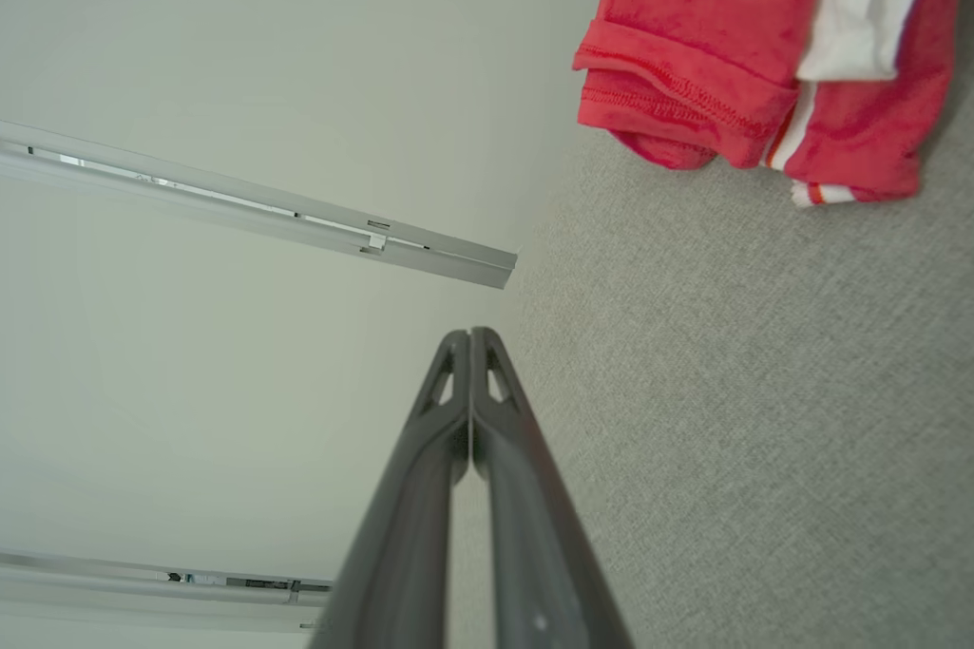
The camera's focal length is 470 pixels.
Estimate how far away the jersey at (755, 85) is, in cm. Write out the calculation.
True span ≈ 14.3 cm
Edges: (583, 85), (948, 85)
Span in pixels = 948 − 583 = 365 px
Depth = focal length × true span ÷ span in pixels = 470 × 14.3 ÷ 365 = 18.4 cm
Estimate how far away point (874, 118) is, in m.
0.13
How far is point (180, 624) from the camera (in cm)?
118.7
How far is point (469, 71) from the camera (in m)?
0.66
